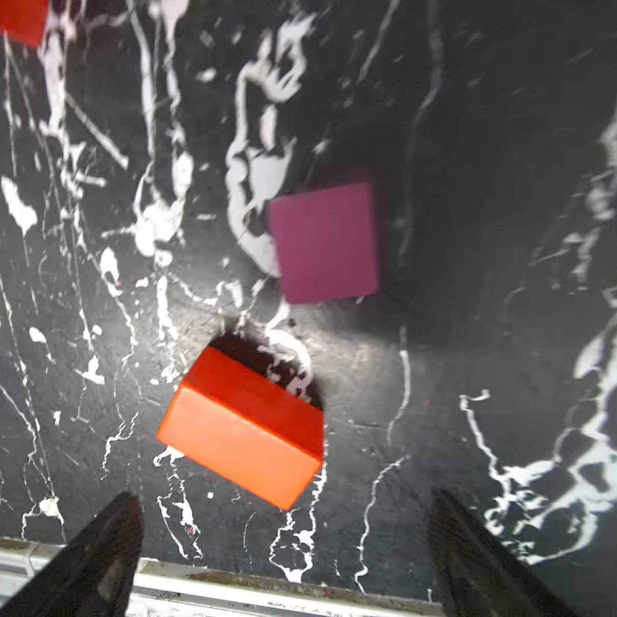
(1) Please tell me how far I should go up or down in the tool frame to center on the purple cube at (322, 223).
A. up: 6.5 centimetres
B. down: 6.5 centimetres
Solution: A.
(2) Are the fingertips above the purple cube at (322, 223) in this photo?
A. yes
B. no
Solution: B.
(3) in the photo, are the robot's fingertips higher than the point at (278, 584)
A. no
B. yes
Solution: B.
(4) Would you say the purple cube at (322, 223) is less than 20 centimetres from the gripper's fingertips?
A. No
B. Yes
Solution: B.
